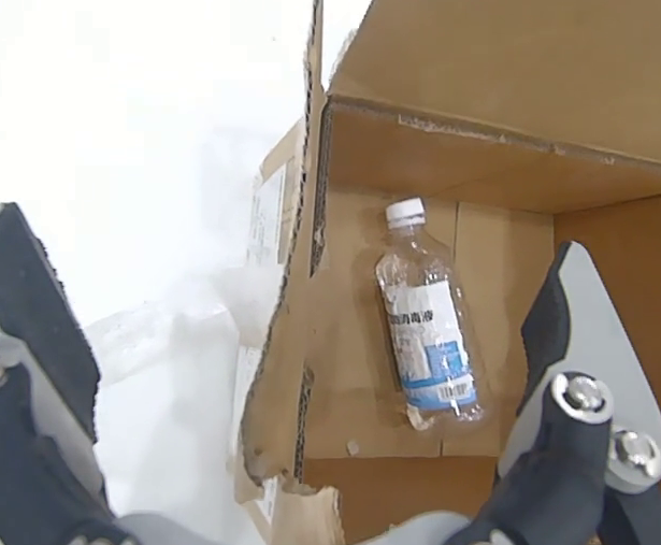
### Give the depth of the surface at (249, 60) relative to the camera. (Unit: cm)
41.4 cm

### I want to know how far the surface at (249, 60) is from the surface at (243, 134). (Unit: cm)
6.5 cm

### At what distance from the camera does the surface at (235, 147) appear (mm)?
408 mm

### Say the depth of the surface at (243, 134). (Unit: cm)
41.1 cm

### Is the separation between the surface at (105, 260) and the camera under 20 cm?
No

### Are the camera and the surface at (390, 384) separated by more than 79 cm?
No

